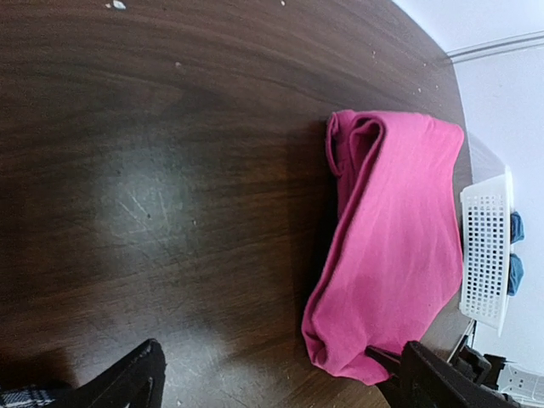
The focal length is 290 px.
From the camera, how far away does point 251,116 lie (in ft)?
0.586

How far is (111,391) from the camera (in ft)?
0.192

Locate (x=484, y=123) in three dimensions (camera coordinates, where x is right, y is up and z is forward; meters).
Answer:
(0.535, 0.232, 0.588)

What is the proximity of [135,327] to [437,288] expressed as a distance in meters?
0.315

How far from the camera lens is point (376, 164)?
0.163 meters

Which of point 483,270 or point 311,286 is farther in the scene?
point 483,270

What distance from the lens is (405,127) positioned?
18.4 cm

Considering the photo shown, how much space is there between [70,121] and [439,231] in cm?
36.1

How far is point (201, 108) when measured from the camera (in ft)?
0.509

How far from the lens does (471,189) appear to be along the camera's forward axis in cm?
47.7

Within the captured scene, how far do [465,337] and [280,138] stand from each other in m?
0.721

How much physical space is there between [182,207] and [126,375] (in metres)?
0.097

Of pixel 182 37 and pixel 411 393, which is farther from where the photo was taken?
pixel 182 37

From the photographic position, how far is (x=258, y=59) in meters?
0.183

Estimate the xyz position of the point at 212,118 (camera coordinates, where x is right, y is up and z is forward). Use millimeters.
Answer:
(-40, 56, 160)

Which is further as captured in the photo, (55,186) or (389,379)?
(389,379)

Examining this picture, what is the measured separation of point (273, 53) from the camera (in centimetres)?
19.1

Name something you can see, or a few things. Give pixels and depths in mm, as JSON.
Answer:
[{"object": "trousers", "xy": [391, 239], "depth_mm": 238}]
